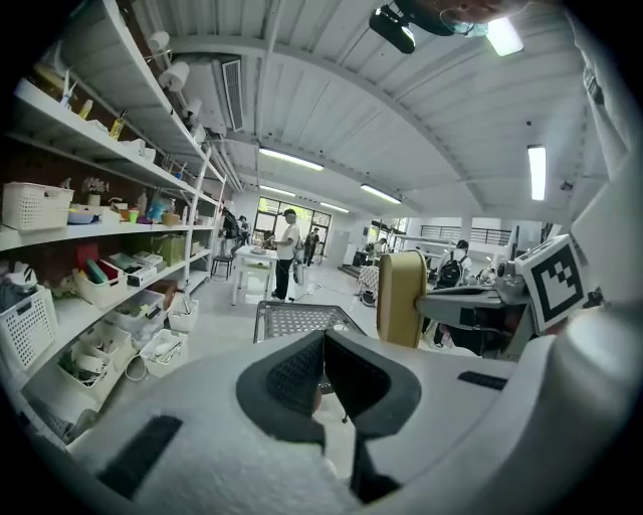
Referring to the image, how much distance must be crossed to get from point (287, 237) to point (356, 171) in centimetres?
237.8

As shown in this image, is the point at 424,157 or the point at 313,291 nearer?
the point at 424,157

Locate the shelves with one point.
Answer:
[80, 122]

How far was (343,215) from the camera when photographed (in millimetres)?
5623

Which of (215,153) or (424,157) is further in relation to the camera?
(215,153)

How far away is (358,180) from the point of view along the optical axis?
3327mm

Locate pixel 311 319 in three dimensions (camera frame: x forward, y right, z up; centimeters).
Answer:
(93.2, -6.4, -40.2)

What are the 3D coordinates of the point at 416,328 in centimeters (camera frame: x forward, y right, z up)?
(18.0, 13.1, -10.0)

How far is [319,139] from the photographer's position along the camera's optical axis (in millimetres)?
2333

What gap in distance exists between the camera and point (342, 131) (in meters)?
2.007

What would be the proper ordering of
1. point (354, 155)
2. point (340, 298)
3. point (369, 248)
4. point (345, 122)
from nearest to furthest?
point (345, 122), point (354, 155), point (340, 298), point (369, 248)

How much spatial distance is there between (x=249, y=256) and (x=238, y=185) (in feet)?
13.498

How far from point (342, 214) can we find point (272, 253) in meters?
3.939

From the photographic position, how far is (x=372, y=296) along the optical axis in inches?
130.79

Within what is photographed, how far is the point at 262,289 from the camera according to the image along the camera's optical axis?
2863 mm

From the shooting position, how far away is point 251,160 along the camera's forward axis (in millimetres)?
3536

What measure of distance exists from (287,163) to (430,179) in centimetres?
337.2

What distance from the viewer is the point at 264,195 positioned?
507.5 cm
